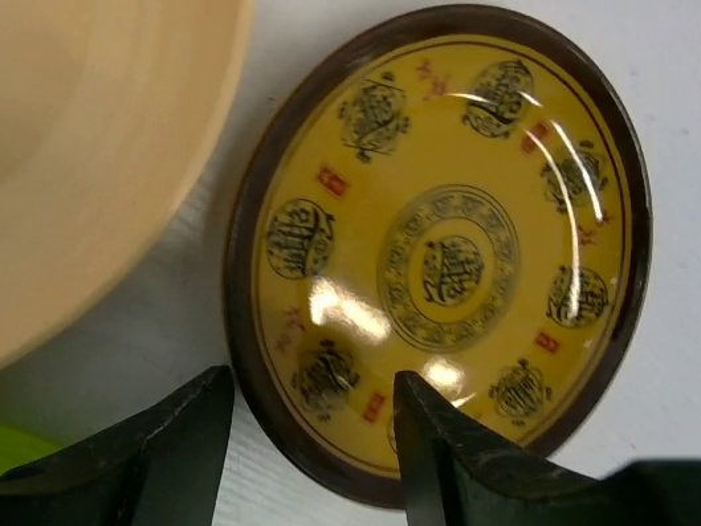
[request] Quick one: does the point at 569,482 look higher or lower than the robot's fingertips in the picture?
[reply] The point at 569,482 is lower in the picture.
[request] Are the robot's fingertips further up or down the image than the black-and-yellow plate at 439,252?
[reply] The robot's fingertips are further down in the image.
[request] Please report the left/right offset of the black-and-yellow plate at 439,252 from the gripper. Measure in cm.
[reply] Just about 4.0 cm to the right.
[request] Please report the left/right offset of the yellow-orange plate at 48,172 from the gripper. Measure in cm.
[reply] Just about 5.8 cm to the left.
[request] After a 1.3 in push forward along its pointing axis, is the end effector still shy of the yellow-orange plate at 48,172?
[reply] nope
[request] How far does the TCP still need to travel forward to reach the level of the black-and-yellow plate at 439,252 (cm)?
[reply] Roughly 4.0 cm ahead of the tips.
